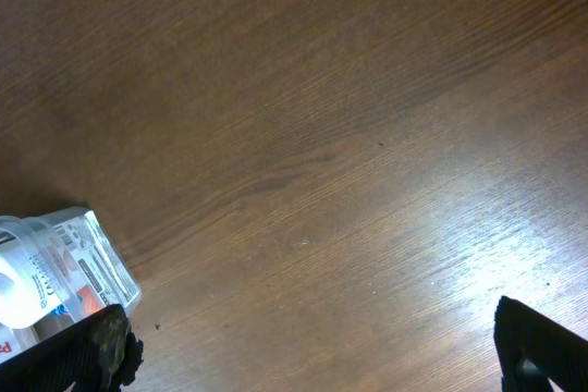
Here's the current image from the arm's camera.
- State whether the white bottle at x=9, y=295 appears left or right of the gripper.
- Left.
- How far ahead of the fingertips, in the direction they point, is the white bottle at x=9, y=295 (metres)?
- Approximately 0.12 m.
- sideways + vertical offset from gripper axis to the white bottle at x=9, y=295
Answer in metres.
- Left: 0.20 m / down: 0.09 m.
